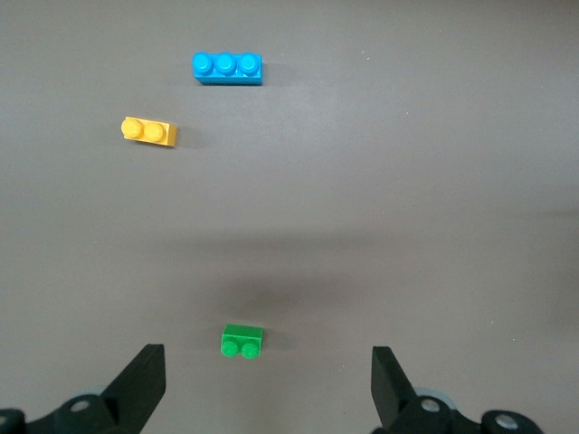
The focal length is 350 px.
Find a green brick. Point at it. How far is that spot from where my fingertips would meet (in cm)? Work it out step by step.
Where the fingertips would meet: pixel (270, 353), depth ≈ 16.4 cm
Green brick: pixel (242, 341), depth ≈ 56.0 cm
Forward = object depth − fingertip depth = 56.0 − 16.4 = 39.6 cm
Right of the fingertips ≈ -6.9 cm
Down from the fingertips ≈ 13.0 cm
Total distance = √(forward² + right² + down²) = √(39.6² + (-6.9)² + 13.0²) = 42.2 cm
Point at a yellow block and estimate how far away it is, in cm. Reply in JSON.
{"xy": [149, 132], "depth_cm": 48.6}
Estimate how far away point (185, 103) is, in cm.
52.9
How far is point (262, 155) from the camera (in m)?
0.544
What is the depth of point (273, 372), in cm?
60.5
